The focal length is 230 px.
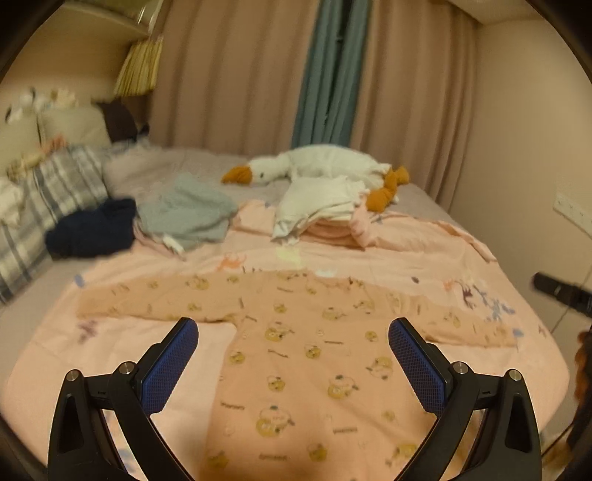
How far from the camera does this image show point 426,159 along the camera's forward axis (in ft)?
4.18

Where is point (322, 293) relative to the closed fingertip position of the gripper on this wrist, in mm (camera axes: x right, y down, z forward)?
(57, 49, 340)

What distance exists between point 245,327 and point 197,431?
0.19 meters

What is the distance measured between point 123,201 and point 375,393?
0.71 metres

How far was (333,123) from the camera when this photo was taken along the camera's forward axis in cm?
118.5

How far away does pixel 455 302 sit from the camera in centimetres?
48.1

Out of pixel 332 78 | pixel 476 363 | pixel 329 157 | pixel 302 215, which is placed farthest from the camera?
pixel 332 78

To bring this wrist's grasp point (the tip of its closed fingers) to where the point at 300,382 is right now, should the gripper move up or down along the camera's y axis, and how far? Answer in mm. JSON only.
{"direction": "down", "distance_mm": 145}

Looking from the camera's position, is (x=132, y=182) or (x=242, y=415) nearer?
(x=242, y=415)

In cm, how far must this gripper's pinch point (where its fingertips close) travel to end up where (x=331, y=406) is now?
21.2

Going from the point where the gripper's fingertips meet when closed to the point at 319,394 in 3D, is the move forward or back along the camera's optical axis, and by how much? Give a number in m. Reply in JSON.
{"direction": "forward", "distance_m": 0.135}

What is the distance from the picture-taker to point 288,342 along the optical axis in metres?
0.34

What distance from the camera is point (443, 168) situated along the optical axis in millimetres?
1283

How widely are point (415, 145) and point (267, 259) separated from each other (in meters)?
1.33

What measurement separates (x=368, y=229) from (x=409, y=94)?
1.18 metres

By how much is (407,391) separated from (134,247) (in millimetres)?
659

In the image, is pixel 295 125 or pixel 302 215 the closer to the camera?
pixel 302 215

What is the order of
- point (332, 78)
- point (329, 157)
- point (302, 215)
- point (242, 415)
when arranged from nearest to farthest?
point (242, 415) < point (302, 215) < point (329, 157) < point (332, 78)

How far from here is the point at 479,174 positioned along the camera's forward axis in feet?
3.57

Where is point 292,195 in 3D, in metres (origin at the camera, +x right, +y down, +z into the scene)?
(-0.011, -0.178, 0.677)

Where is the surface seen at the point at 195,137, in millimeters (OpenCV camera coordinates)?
(-637, -746, 1218)

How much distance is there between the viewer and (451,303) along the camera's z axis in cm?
47.6

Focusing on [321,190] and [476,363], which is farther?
[321,190]

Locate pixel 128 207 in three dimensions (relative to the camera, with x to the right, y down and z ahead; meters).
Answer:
(-0.454, -0.125, 0.490)

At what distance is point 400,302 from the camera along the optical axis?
467 millimetres

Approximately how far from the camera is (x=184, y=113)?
1123 millimetres

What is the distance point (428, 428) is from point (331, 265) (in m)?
0.42
